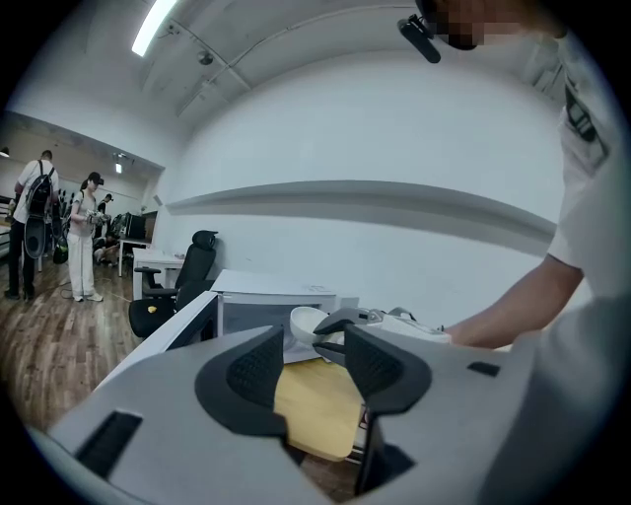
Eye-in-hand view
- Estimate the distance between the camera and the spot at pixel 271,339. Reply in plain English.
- It's 3.7 inches away.
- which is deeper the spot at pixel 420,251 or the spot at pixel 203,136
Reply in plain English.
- Farther: the spot at pixel 203,136
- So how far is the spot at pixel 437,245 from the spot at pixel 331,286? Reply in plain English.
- Best guess: 23.8 inches.
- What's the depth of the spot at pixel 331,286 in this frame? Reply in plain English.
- It's roughly 32.5 inches from the lens.
